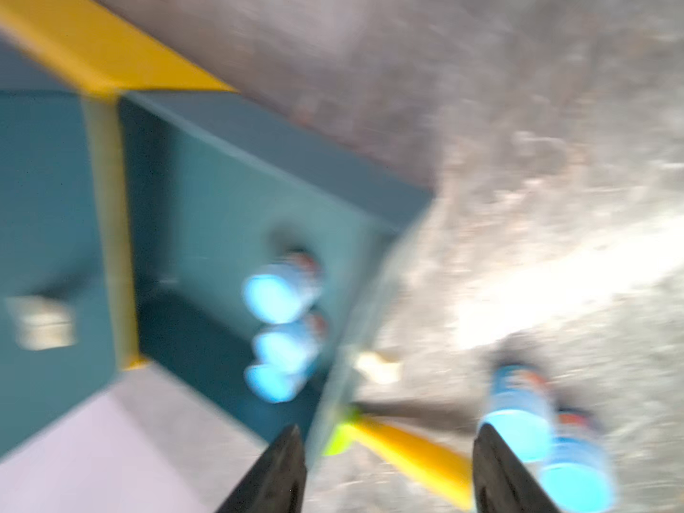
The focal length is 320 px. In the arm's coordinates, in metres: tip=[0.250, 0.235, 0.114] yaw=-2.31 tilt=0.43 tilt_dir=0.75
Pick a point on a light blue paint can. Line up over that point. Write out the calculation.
Light blue paint can: at (521, 406)
Spot straight below the gripper: (463, 285)
Offset right in the image ≈ 0.039 m
Offset up in the image ≈ -0.041 m
Image right, in the arm's axes = (cos(yaw), sin(yaw)) = (cos(-2.31), sin(-2.31)) = (-0.674, -0.739)
Image up, in the arm's axes = (-sin(yaw), cos(yaw)) = (0.739, -0.674)
Move = offset right × image right + offset up × image up = 0.039 × (-0.674, -0.739) + (-0.041) × (0.739, -0.674) = (-0.057, -0.001) m
New position = tip + move = (0.250, 0.235) + (-0.057, -0.001) = (0.193, 0.234) m
Distance to move = √((-0.057)² + (-0.001)²) = 0.057 m
Already lined up (within 0.02 m)? 0.057 ≥ 0.02, so no
